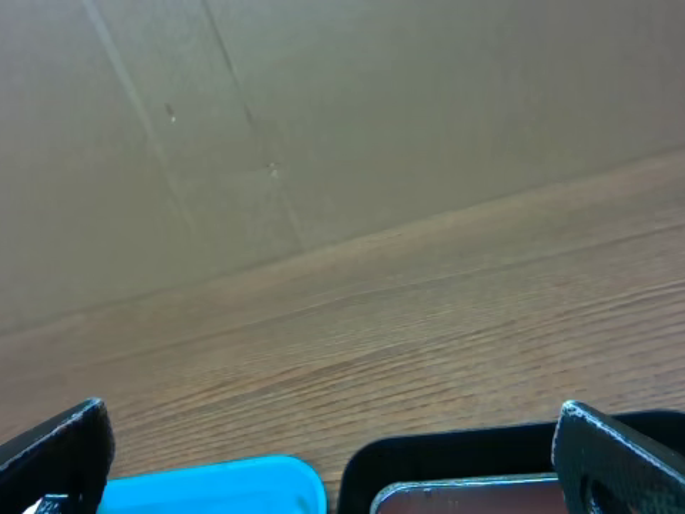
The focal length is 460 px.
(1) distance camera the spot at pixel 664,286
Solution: ~36.7 cm
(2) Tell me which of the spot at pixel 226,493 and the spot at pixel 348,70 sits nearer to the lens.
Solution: the spot at pixel 226,493
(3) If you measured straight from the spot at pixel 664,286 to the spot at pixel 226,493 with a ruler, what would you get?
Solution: ~36.7 cm
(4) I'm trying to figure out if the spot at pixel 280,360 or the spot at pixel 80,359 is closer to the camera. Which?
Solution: the spot at pixel 280,360
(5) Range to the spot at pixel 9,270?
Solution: ~73.1 cm
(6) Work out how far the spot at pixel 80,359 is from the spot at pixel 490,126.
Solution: ~60.2 cm
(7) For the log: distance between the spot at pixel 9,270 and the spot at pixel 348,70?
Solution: ~62.6 cm
